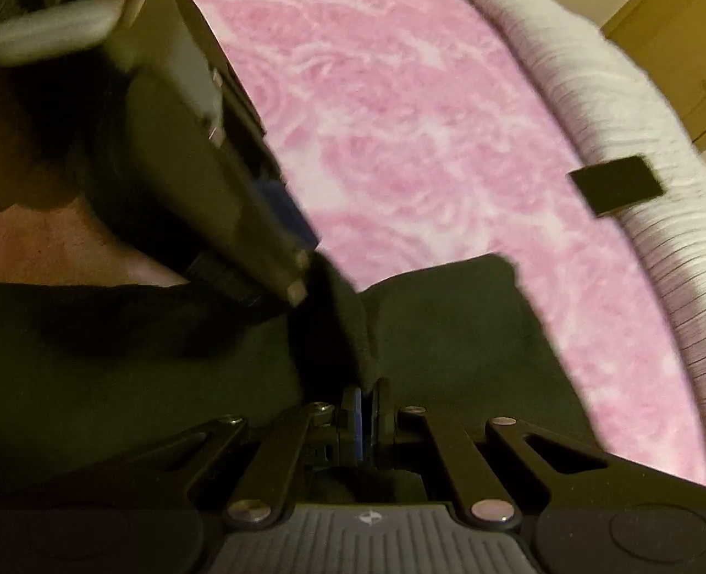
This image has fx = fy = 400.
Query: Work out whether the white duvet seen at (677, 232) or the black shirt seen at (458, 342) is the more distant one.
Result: the white duvet
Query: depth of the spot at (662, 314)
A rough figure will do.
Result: 0.44 metres
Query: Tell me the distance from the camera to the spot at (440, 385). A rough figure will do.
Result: 0.18 metres
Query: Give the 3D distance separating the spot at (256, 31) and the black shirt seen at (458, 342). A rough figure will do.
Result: 0.32 metres
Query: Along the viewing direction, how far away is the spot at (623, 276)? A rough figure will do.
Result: 0.42 metres
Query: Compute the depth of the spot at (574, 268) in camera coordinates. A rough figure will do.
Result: 0.36 metres
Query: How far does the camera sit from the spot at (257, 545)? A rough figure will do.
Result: 0.05 metres
